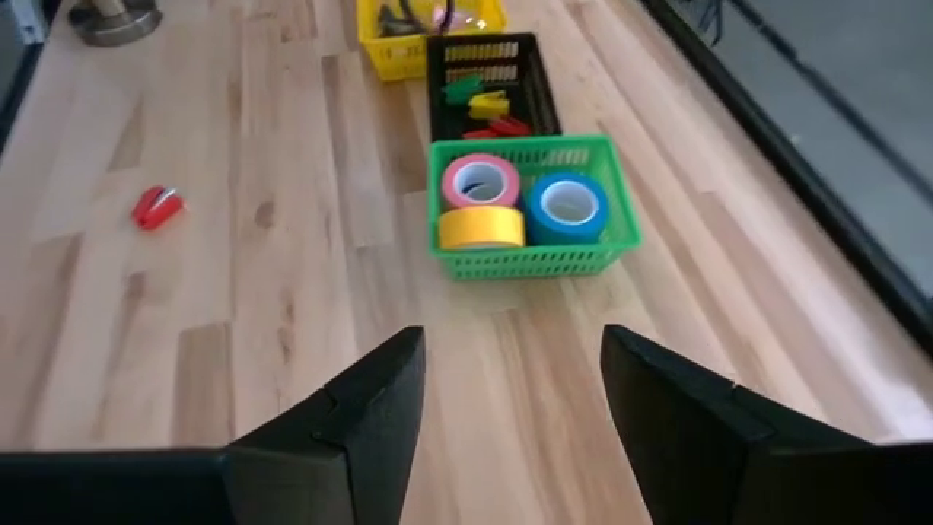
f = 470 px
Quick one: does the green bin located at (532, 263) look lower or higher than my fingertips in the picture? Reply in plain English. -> The green bin located at (532, 263) is higher in the picture.
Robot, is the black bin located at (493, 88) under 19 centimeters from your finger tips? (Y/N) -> N
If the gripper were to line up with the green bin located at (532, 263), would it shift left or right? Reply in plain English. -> To line up with the green bin located at (532, 263), the gripper must shift right.
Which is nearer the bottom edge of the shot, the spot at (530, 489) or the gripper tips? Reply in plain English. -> The spot at (530, 489) is closer to the bottom edge than the gripper tips.
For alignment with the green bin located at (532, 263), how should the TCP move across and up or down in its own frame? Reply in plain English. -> The alignment correction needed for the green bin located at (532, 263) in the tool frame is 3.3 centimeters right and 6.9 centimeters down.
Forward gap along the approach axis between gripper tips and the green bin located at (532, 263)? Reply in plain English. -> Measured along the approach axis, the fingertips are short of the green bin located at (532, 263) by 23.9 centimeters.
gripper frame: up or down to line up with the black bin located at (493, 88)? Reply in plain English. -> To aim directly at the black bin located at (493, 88), the end effector must shift, in its own frame, up.
